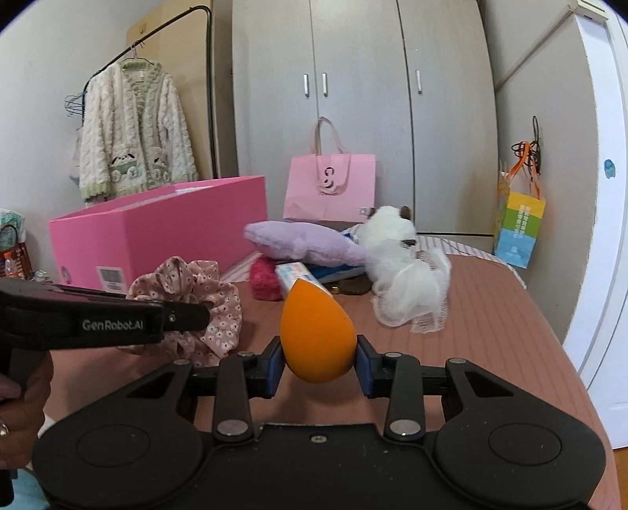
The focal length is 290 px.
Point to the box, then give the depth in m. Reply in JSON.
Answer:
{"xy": [157, 232], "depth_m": 0.208}

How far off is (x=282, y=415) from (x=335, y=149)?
0.887 m

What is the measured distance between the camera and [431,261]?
0.202 metres

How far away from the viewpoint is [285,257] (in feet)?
0.750

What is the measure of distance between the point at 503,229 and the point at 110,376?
690mm

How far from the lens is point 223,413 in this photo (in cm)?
6.2

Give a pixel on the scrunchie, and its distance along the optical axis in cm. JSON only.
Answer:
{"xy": [224, 315], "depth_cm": 17.5}

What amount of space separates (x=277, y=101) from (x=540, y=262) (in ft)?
3.010

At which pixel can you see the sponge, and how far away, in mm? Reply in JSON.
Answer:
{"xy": [316, 334], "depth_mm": 115}

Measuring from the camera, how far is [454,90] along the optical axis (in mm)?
700

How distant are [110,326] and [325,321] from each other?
8.7cm

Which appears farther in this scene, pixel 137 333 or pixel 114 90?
pixel 114 90

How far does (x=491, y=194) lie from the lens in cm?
80.6

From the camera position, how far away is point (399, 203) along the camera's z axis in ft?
2.938

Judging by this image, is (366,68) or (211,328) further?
(366,68)

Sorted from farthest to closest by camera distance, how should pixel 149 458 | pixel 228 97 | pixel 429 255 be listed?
pixel 228 97 > pixel 429 255 > pixel 149 458

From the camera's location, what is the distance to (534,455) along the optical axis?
0.119 feet

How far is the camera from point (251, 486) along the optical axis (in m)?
0.040

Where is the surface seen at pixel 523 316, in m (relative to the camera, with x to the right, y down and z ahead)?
(0.165, 0.033, 0.191)

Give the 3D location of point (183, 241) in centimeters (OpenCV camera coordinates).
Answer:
(-12.0, -3.1, 24.1)
